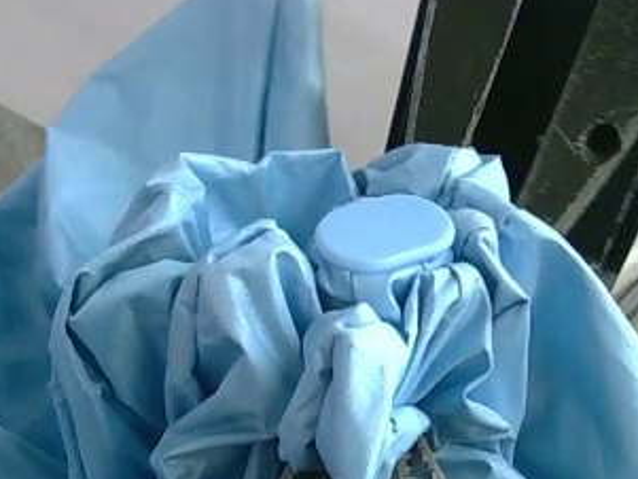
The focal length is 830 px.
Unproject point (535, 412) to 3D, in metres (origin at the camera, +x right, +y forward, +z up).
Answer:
(0.039, 0.147, -0.031)

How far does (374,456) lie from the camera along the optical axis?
106 mm

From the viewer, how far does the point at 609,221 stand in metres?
0.192

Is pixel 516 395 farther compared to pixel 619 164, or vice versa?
pixel 619 164

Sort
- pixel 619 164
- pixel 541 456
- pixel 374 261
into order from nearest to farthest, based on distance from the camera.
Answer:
pixel 374 261 → pixel 541 456 → pixel 619 164

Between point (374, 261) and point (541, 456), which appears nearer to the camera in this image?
point (374, 261)

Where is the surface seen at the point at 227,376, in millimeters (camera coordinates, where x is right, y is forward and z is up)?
(-13, 122, -20)

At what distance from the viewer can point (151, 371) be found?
0.142 metres

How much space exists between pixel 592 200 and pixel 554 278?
0.171 feet

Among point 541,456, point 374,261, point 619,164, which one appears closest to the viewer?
point 374,261

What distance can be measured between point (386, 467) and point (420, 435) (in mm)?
11

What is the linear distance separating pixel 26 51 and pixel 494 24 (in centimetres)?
65.1

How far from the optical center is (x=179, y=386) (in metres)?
0.130

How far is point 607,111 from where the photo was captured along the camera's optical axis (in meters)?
0.180

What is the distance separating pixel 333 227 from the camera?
0.431 ft

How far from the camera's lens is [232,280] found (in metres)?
0.123

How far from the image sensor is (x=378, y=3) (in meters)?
0.721

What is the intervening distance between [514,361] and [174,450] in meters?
0.056

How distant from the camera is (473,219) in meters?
0.140

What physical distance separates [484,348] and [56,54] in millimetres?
700

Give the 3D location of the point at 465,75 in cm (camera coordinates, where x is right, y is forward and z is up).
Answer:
(3.4, 19.5, 3.8)

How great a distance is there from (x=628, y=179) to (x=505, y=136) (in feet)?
0.101
